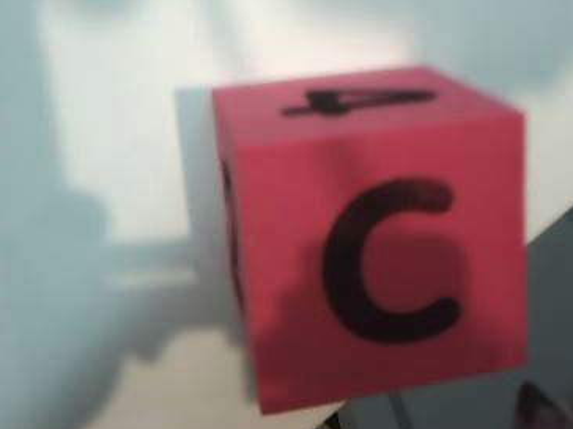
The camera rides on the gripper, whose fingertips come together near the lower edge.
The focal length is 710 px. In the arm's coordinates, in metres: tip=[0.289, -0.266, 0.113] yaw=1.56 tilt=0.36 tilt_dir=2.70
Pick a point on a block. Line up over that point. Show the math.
Block: at (373, 183)
Where the gripper would land: (212, 224)
Gap right in the picture ~ 0.026 m
Gap up in the picture ~ 0.023 m
Picture right, in the arm's axes = (cos(yaw), sin(yaw)) = (cos(1.56), sin(1.56)) = (0.011, 1.000)
Picture up, in the arm's axes = (-sin(yaw), cos(yaw)) = (-1.000, 0.011)
Move = gap right * picture right + gap up * picture up = 0.026 * (0.011, 1.000) + 0.023 * (-1.000, 0.011) = (-0.023, 0.026) m
New position = tip + move = (0.289, -0.266) + (-0.023, 0.026) = (0.266, -0.240) m
Distance to move = sqrt((-0.023)**2 + 0.026**2) = 0.035 m
Lined up already (within 0.02 m)? 0.035 >= 0.02, so no
